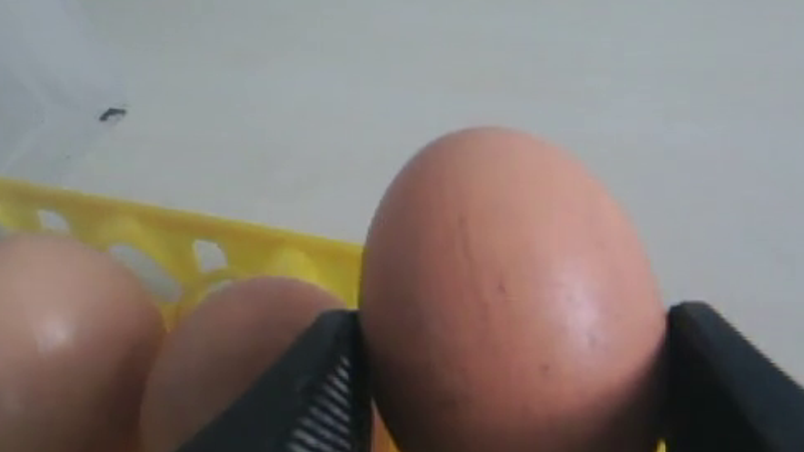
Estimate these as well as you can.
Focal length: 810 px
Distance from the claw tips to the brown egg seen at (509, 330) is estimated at 27 millimetres.
